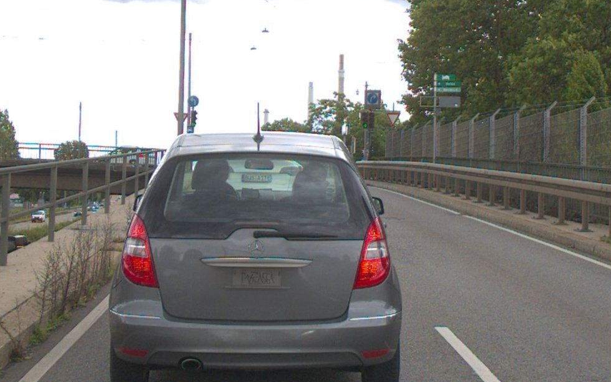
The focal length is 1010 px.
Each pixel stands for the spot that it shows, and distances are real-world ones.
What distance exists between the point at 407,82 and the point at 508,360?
36976 mm

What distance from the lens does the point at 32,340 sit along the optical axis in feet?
24.6

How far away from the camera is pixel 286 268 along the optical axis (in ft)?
18.7

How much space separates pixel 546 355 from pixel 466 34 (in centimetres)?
3145

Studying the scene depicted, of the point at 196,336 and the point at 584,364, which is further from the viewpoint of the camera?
the point at 584,364

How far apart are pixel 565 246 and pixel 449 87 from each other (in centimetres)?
1847

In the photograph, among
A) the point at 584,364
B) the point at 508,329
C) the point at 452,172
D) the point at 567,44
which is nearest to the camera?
the point at 584,364

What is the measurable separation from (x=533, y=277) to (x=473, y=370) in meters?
5.06

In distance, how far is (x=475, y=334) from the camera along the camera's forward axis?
840cm

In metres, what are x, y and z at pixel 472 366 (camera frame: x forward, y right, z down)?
(7.14, 1.17, 1.17)

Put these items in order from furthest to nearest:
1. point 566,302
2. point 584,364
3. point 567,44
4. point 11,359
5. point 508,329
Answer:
1. point 567,44
2. point 566,302
3. point 508,329
4. point 584,364
5. point 11,359

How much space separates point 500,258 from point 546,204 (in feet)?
26.5

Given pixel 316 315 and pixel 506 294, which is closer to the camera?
pixel 316 315

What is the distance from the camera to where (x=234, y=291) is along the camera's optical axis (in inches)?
227

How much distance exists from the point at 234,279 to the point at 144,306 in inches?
20.7

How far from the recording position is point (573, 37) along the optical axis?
31469mm

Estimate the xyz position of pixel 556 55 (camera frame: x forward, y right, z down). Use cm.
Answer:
(3140, 784, -404)

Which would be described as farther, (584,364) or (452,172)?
(452,172)

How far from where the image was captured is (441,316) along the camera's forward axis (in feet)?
30.0

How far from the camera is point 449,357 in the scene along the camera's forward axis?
7.42m

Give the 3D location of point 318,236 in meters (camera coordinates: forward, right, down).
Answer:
(5.68, 0.07, 0.24)

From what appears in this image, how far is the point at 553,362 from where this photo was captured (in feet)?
24.2

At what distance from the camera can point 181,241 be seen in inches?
226
